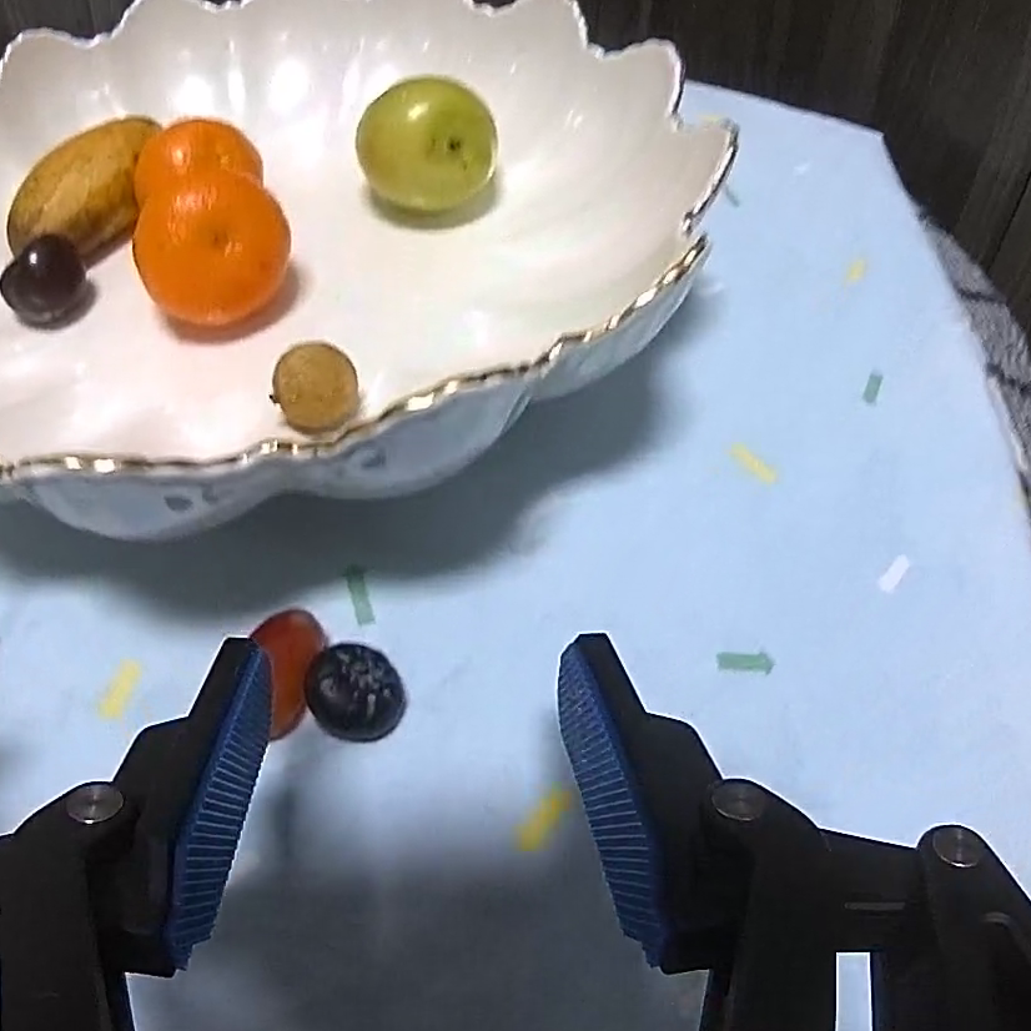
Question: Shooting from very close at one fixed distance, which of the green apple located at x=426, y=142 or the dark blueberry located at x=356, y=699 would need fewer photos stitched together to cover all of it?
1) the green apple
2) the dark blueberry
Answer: 2)

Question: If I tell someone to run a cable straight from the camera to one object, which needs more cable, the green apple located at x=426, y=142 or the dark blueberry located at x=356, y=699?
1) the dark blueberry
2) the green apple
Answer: 2)

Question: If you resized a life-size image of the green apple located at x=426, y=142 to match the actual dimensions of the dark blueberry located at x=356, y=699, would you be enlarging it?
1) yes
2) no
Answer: 2)

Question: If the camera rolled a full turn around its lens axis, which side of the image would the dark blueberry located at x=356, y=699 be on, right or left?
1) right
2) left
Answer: 2)

